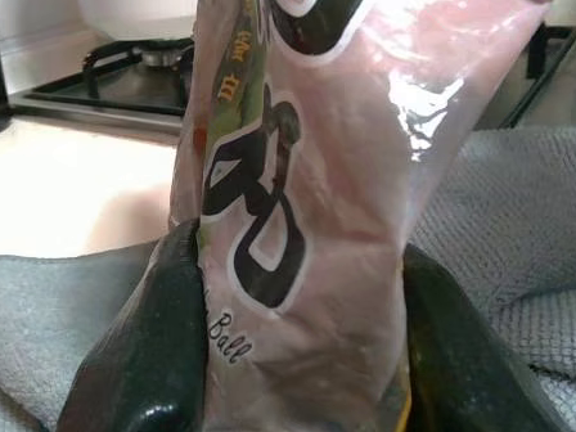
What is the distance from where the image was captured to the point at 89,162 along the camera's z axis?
30.4 centimetres

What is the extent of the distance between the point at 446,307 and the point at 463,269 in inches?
1.78

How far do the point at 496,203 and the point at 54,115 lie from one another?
0.360m

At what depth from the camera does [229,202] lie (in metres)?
0.071

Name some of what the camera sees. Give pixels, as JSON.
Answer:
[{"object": "pink snack packet", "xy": [305, 143]}]

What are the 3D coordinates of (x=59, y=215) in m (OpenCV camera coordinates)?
(-0.110, 0.000, 0.244)

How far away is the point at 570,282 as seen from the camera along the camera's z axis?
0.111 m

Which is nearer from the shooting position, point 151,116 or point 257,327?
point 257,327

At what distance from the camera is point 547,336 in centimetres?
9.8

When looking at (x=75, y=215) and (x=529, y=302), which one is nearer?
(x=529, y=302)

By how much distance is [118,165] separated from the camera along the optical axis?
0.961ft

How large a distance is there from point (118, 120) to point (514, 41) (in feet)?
1.059

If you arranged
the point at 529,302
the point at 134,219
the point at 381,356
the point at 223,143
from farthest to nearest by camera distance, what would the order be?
the point at 134,219 > the point at 529,302 > the point at 223,143 > the point at 381,356

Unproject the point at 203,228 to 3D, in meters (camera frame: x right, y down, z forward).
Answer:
(-0.012, 0.002, 0.076)

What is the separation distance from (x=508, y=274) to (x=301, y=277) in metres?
0.065

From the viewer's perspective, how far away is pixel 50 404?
10.6 centimetres

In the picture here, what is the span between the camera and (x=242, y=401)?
6.2 centimetres

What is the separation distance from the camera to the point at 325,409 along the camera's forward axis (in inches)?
2.43
